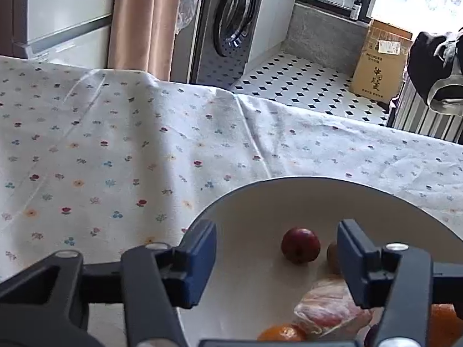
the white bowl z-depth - 9.3 inches
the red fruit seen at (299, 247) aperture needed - 1.1 inches
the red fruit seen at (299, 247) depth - 10.4 inches
